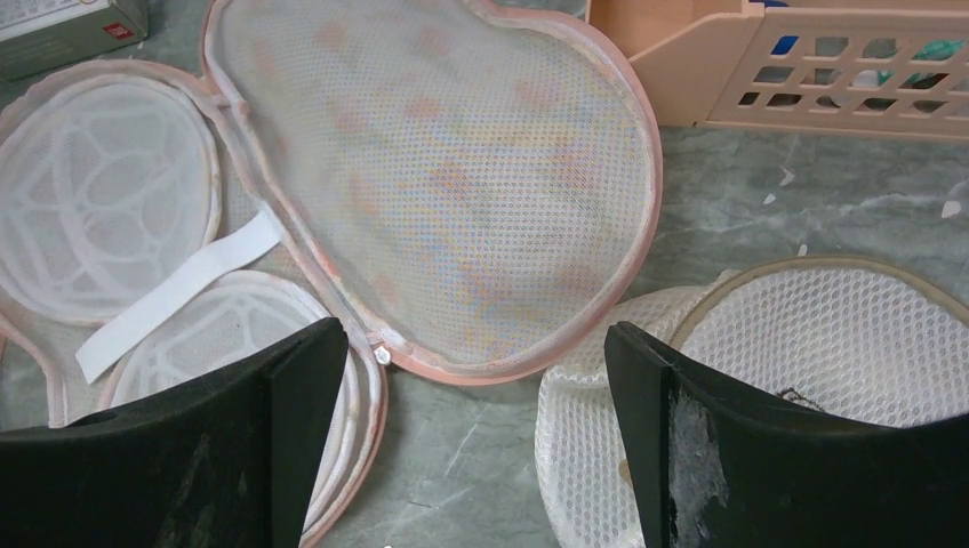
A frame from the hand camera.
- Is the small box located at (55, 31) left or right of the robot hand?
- Left
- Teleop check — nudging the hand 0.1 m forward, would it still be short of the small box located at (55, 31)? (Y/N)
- Y
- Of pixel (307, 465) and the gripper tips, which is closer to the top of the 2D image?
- The gripper tips
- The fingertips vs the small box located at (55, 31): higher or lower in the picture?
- Lower
